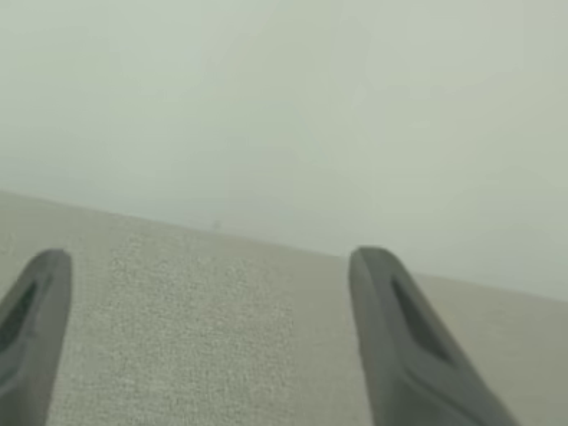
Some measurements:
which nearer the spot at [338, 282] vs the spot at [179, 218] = The spot at [338, 282].
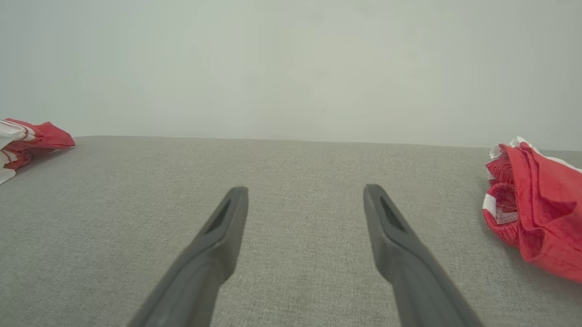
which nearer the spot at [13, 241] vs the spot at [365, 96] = The spot at [13, 241].
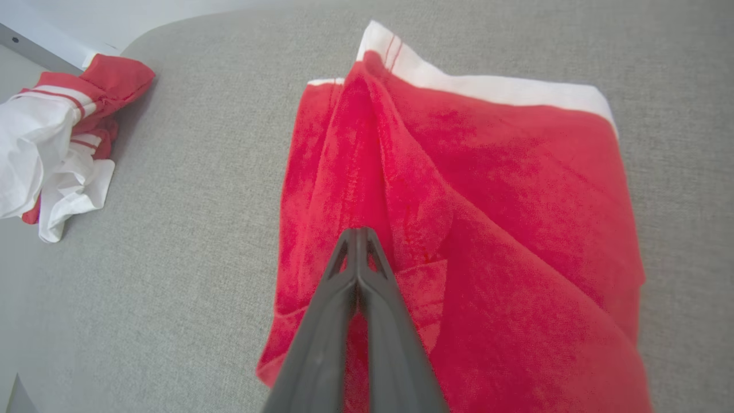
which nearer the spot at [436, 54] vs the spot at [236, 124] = The spot at [436, 54].
